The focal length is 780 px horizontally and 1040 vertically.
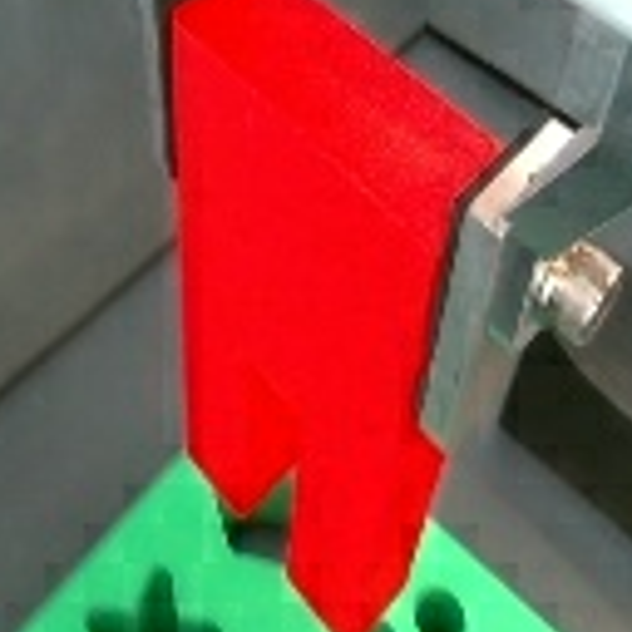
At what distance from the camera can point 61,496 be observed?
0.394 meters

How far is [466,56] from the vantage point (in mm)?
648

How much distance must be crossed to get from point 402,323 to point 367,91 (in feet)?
0.102

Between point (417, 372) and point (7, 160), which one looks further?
point (7, 160)

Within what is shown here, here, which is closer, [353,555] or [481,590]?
[353,555]

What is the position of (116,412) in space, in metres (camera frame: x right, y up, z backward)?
(-0.112, -0.041, -0.426)

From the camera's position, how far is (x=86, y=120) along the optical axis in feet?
1.508

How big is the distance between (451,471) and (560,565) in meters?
0.067

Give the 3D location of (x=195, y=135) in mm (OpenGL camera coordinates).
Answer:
(-23, 26, -150)

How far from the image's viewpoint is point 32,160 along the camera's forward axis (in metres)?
0.437

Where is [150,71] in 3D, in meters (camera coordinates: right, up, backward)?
(-0.032, 0.035, -0.151)

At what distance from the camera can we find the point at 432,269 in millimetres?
117

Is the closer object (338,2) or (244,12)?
(244,12)

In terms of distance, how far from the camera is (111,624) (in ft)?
1.037

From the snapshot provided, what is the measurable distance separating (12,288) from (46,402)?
52 mm

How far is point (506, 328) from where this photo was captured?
112 millimetres

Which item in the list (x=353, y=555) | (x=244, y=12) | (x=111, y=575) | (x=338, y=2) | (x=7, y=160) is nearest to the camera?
(x=244, y=12)

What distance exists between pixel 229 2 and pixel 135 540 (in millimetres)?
224

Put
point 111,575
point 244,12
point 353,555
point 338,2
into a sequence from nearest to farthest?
1. point 244,12
2. point 353,555
3. point 111,575
4. point 338,2

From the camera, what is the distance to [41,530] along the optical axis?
382 mm

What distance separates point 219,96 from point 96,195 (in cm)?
34.1

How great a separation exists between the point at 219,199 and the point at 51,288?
1.042ft

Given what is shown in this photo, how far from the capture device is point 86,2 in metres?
0.463
